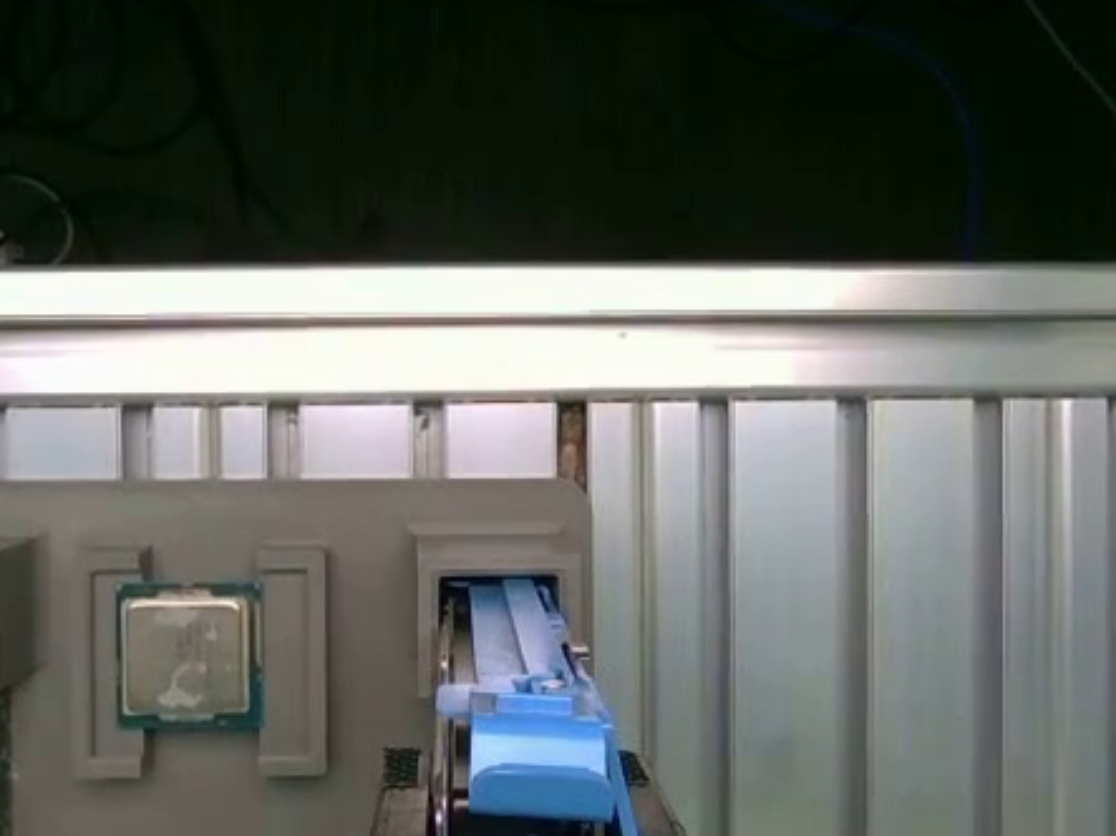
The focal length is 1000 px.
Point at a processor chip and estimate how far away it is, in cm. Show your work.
Position in the image: (192, 676)
Edge pixels: (188, 587), (188, 726)
Apparent size = 726 − 587 = 139 px
True size ≈ 3.6 cm
Depth = focal length × true size / apparent size = 1000 × 3.6 / 139 = 25.9 cm
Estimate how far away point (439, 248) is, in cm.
108.9
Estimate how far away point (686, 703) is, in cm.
27.9
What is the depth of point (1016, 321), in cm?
28.2
